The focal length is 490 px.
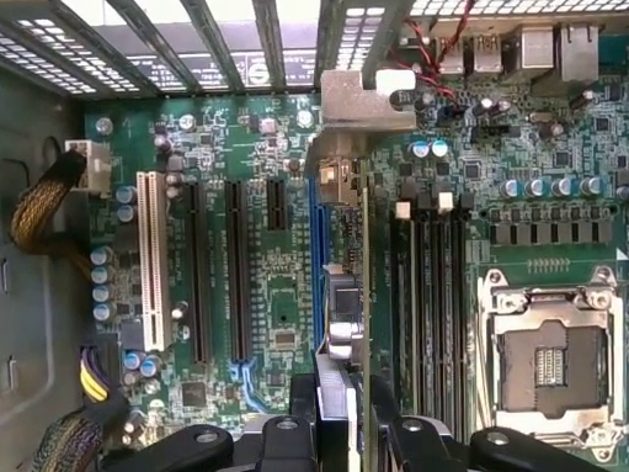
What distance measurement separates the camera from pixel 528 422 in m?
0.246

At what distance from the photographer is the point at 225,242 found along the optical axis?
0.240 m

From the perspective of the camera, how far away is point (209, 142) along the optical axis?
0.785 feet

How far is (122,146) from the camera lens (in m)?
0.238

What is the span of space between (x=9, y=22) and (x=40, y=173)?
0.082 metres

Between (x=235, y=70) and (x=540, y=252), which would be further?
(x=540, y=252)

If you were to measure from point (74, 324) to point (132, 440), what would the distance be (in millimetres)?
66

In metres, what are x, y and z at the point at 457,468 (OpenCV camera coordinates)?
(0.028, 0.046, 0.095)

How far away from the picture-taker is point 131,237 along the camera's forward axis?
0.236m

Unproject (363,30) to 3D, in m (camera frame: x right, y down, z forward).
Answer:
(0.016, -0.069, 0.163)

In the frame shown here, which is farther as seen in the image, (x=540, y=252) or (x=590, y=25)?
(x=540, y=252)

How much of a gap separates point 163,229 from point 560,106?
0.206m

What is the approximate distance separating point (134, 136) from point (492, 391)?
0.721 feet

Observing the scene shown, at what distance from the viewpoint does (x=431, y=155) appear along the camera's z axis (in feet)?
0.792

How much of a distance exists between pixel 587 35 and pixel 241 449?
0.219m

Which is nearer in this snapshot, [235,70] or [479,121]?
[235,70]

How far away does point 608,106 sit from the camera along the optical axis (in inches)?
9.62

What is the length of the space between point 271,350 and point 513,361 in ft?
0.401

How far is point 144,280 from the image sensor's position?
228 millimetres

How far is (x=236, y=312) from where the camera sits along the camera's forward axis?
0.242 metres

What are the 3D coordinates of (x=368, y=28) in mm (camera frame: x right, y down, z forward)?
(18, -69, 162)
